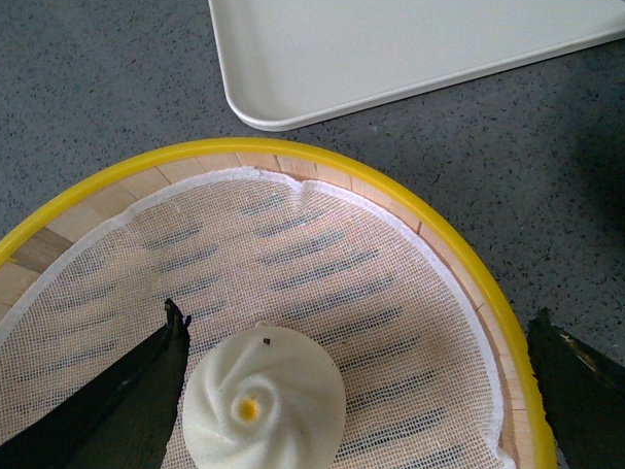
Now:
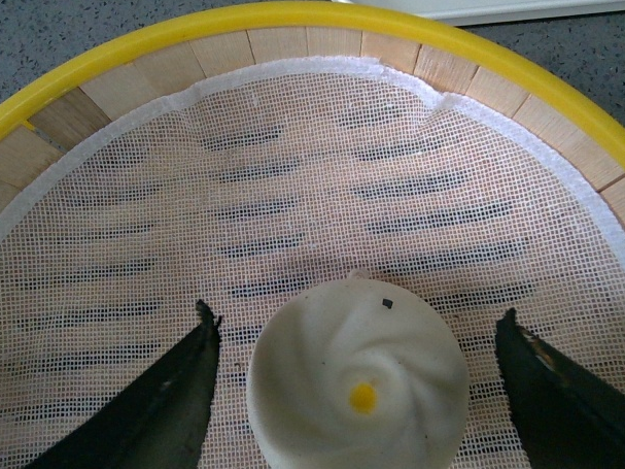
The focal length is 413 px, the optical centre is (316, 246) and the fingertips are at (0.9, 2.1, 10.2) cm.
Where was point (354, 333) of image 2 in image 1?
[242, 366]
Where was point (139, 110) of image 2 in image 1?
[93, 232]
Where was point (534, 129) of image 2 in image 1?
[367, 195]
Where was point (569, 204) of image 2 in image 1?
[406, 244]
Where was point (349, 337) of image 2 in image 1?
[239, 369]
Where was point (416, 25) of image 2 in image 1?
[264, 144]
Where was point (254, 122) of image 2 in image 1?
[180, 223]
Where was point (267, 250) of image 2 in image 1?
[198, 318]
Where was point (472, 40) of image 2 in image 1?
[303, 148]
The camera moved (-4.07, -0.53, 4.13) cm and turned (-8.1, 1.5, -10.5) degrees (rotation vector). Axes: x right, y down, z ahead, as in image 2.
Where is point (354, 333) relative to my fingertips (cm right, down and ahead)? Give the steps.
Same point in image 1: (242, 366)
Lens distortion: small
Corrected for the turn = (242, 366) rotated by (8.1, -1.5, 10.5) degrees = (218, 290)
Parallax in x = 218 - 354 = -136 px
Pixels from centre = 218 - 316 = -98 px
Depth = (focal length * move right - pixels from centre * move ahead) / parallax = (413 * (-4.07) - (-98) * 4.13) / (-136) = (-1680.91 - (-404.74)) / (-136) = -1276.17 / (-136) = 9.4 cm
Right of the camera = (x - centre x) * depth / focal length = (354 - 316) * 9.4 / 413 = 0.9 cm
Down from the camera = (y - centre y) * depth / focal length = (333 - 246) * 9.4 / 413 = 2.0 cm
Offset = (right, down, depth) - fingertips = (0.9, 2.0, 9.4) - (0.9, 2.1, 10.2) = (0.0, -0.1, -0.8) cm
Is that point where the fingertips would close? yes
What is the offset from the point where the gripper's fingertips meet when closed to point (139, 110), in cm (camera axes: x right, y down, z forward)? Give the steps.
Same point in image 1: (93, 232)
Lens distortion: small
Corrected for the turn = (93, 232) rotated by (8.1, -1.5, 10.5) degrees = (86, 129)
Parallax in x = 86 - 139 = -53 px
Pixels from centre = 86 - 316 = -230 px
Depth = (focal length * move right - pixels from centre * move ahead) / parallax = (413 * (-4.07) - (-230) * 4.13) / (-53) = (-1680.91 - (-949.9)) / (-53) = -731.01 / (-53) = 13.8 cm
Right of the camera = (x - centre x) * depth / focal length = (139 - 316) * 13.8 / 413 = -5.9 cm
Down from the camera = (y - centre y) * depth / focal length = (110 - 246) * 13.8 / 413 = -4.5 cm
Offset = (right, down, depth) - fingertips = (-5.9, -4.5, 13.8) - (0.9, 2.1, 10.2) = (-6.8, -6.6, 3.6) cm
Is that point where the fingertips would close? no
